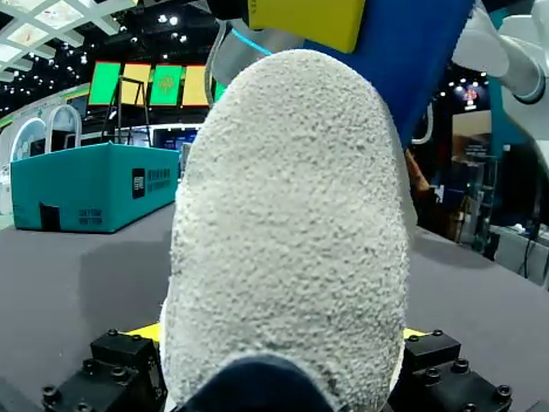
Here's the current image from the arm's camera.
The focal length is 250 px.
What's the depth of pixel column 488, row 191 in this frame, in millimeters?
around 1630mm
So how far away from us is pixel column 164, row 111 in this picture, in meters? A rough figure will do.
around 4.86m
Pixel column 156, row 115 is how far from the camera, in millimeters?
around 4809mm
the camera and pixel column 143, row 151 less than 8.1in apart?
no
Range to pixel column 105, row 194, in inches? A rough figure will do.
around 13in
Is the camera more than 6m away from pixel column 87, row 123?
no
